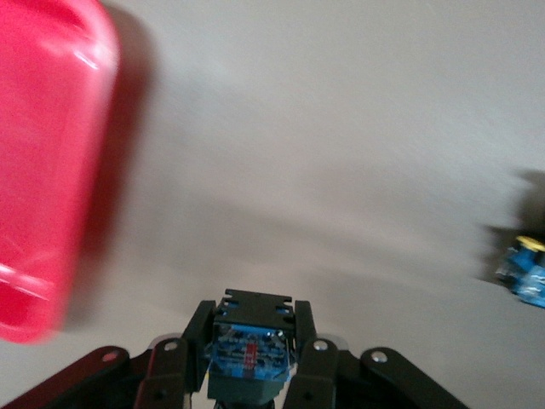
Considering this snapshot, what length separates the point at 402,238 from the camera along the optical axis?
227 mm

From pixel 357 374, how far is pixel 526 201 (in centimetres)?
17.9

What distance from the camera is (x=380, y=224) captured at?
227 mm

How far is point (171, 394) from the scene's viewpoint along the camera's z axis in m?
0.085

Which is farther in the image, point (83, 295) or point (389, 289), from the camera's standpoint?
point (83, 295)

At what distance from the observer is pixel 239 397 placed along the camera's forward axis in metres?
0.136

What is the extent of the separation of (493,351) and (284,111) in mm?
226

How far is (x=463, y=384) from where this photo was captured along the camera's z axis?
24.5 centimetres

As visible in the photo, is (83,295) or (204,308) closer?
(204,308)

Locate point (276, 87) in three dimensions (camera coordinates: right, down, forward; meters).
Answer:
(0.001, -0.079, 0.216)

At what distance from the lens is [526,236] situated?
0.215m

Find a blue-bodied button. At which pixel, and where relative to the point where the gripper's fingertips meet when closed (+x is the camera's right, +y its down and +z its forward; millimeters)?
(249,354), offset (0, -3, -32)

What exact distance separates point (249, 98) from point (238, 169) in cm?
4.8

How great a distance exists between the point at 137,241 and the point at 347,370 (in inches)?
7.80

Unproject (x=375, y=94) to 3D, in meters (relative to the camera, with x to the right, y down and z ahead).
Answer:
(0.063, -0.072, 0.209)

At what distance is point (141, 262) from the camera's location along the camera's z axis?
260 mm

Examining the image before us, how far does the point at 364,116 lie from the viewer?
21.3cm

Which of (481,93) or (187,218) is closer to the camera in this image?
(481,93)
